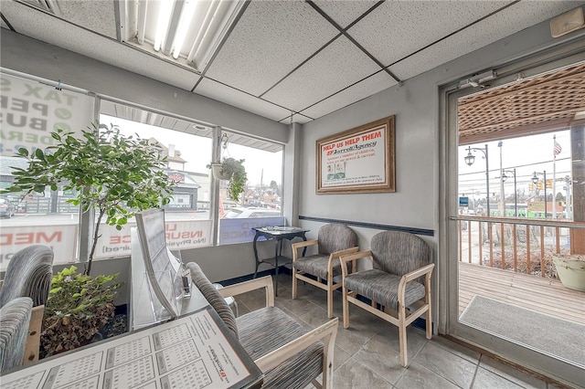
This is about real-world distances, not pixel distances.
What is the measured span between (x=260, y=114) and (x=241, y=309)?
2714mm

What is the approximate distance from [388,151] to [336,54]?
1177mm

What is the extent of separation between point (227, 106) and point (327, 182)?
1809mm

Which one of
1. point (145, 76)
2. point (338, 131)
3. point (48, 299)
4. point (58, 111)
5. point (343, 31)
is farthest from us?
point (338, 131)

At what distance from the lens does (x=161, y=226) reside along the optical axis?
1157 mm

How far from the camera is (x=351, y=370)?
1.57m

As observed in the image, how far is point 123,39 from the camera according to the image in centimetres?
178

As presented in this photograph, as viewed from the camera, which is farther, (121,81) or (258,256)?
(258,256)

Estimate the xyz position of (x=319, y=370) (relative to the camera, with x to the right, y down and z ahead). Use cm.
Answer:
(14, 91, 108)

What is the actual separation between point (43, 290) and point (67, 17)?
1.95 m

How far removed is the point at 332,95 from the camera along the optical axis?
2.65m

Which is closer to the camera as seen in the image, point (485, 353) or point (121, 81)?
point (485, 353)

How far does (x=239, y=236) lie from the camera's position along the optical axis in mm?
3139

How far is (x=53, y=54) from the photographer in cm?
190

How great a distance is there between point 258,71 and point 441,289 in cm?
283

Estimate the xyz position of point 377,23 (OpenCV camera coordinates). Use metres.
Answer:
(0.64, -1.29, 1.59)

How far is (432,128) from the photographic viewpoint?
2100mm

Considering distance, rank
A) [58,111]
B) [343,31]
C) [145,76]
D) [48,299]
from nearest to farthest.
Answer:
[48,299] < [343,31] < [58,111] < [145,76]

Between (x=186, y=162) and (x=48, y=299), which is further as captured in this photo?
(x=186, y=162)

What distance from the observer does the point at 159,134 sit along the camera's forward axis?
259 centimetres

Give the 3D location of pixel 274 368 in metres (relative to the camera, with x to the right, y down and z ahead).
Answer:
(-0.08, 0.79, 0.96)

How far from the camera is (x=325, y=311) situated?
2377 millimetres

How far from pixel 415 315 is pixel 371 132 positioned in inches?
78.8
